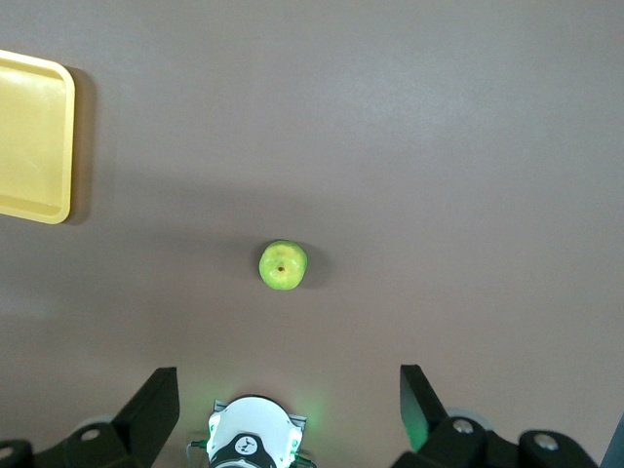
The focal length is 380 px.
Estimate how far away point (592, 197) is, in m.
0.609
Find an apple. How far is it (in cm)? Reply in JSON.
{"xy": [285, 258], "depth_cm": 60.2}
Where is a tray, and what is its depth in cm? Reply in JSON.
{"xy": [37, 92], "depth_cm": 61.5}
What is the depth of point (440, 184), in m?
0.620
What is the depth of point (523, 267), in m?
0.646
